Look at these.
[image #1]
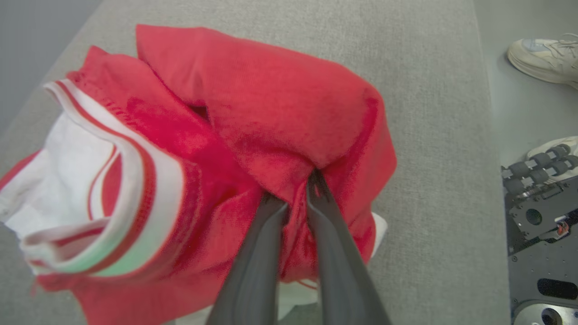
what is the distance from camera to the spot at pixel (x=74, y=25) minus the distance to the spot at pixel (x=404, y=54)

0.200 m

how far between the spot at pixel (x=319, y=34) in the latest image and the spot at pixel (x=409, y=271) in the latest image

0.207 m

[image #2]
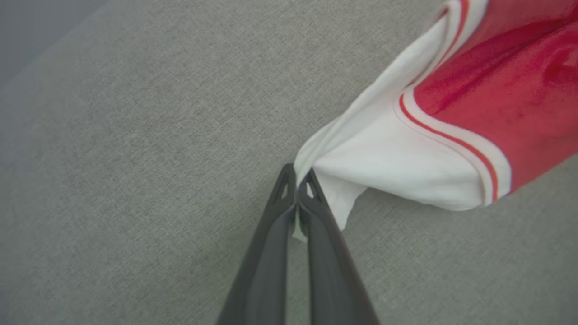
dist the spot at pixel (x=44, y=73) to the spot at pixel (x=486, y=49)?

0.334 m

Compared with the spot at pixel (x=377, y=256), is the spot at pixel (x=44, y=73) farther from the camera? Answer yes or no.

yes

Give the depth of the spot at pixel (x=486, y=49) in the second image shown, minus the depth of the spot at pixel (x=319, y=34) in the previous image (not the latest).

-0.069 m

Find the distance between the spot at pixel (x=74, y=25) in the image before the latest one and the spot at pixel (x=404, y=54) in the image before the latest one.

0.578 m

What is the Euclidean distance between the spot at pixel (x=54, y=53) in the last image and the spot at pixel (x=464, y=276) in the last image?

0.356 m

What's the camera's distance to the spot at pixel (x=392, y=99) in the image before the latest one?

0.179 m

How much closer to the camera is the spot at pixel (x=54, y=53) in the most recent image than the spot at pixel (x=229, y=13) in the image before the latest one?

0.055 m

